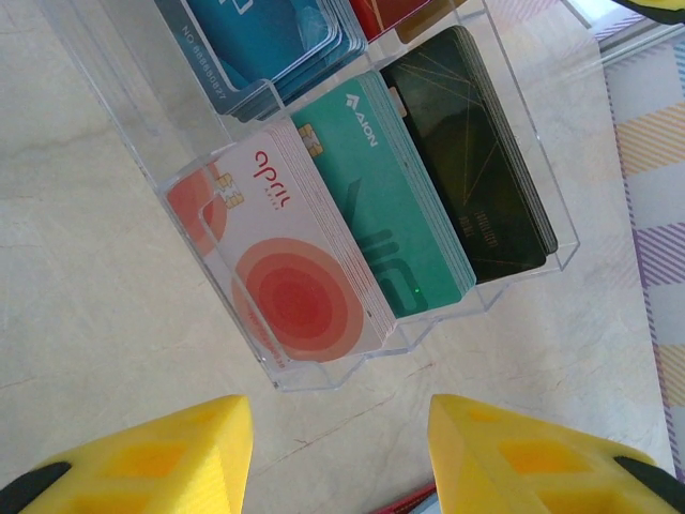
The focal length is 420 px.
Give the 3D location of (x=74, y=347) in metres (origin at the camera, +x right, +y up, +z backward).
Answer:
(-0.086, -0.029, -0.136)

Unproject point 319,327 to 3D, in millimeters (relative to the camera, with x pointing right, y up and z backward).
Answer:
(-6, -25, -153)

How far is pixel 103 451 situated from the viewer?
2.60 inches

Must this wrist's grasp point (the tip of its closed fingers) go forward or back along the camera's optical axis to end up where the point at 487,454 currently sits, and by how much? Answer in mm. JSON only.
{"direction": "back", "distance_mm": 29}

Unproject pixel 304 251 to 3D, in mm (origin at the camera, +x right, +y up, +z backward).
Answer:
(-11, 2, -143)

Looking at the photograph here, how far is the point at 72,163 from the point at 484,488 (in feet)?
0.511

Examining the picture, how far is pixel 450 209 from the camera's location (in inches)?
6.11

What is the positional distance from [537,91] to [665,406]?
1.669 ft

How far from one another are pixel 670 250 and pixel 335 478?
66.0 cm

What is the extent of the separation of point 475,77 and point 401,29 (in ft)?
0.110

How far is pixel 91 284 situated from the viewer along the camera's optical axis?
0.142 meters

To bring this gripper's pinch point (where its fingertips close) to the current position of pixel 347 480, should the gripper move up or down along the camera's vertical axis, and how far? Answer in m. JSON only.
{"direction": "down", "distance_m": 0.070}

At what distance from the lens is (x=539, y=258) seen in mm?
148

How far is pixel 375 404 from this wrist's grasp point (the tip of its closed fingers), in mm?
132

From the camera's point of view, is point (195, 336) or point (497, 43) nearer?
point (195, 336)

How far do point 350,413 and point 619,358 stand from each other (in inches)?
15.91

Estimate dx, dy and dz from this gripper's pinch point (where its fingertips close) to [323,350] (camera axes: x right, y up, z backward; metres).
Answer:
(-0.005, 0.001, -0.063)

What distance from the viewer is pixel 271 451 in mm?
175

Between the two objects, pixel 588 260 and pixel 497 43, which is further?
pixel 588 260

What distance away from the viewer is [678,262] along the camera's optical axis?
0.608 meters

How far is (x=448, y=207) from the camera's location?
155 mm

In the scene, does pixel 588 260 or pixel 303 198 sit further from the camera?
pixel 588 260

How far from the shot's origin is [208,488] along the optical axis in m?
0.065

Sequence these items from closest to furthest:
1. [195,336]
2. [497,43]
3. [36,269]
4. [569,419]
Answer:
[36,269] < [195,336] < [569,419] < [497,43]

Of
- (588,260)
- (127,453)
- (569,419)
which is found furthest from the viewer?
(588,260)

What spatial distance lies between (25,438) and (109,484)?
0.093m

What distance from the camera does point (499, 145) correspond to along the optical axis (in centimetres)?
14.2
